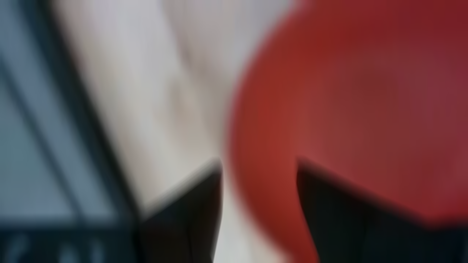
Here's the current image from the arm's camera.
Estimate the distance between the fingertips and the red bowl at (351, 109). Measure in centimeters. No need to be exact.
9 centimetres
